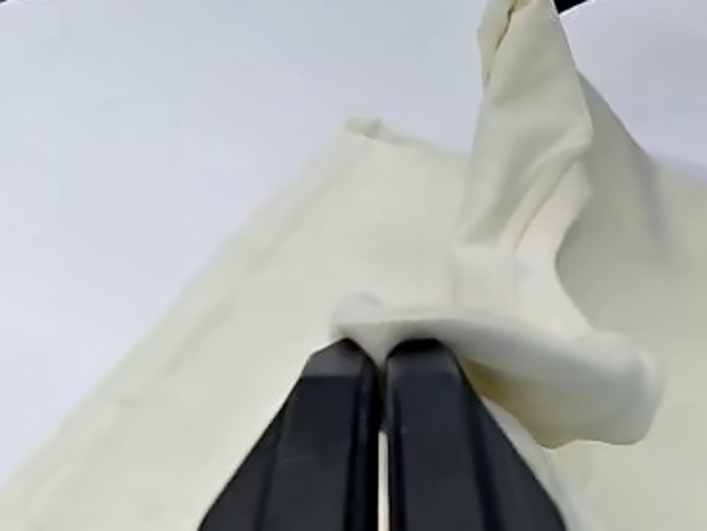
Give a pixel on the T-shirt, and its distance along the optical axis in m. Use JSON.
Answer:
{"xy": [235, 426], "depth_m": 0.226}

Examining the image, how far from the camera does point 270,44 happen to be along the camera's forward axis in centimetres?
50.3

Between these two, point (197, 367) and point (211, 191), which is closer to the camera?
point (197, 367)

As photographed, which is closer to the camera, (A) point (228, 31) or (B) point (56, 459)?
(B) point (56, 459)

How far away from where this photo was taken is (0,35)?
48.1cm

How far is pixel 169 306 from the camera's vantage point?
279mm

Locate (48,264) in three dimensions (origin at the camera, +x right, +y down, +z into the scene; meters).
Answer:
(-0.143, 0.001, 0.298)

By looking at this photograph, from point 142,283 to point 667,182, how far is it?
31.9cm

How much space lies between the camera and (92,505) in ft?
0.667

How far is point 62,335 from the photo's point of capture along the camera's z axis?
0.264m

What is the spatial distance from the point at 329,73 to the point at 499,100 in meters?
0.336

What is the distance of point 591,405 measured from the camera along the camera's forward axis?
0.332 ft

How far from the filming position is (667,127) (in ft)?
1.418

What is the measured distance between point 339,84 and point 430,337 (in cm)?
39.9

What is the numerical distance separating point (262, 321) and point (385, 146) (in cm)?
17.3

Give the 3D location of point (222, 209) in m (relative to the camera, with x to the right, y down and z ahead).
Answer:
(-0.071, -0.030, 0.338)

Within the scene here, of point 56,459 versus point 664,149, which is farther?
point 664,149

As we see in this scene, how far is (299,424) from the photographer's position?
0.227ft
